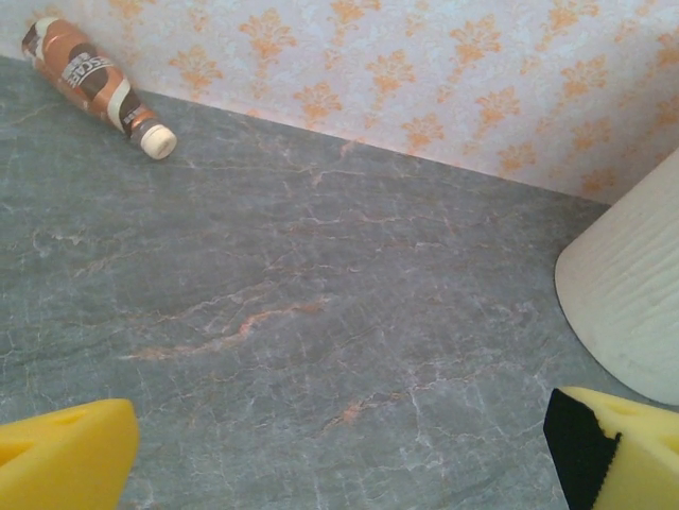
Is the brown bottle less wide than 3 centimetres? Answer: No
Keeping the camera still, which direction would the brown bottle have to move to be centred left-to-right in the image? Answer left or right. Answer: right
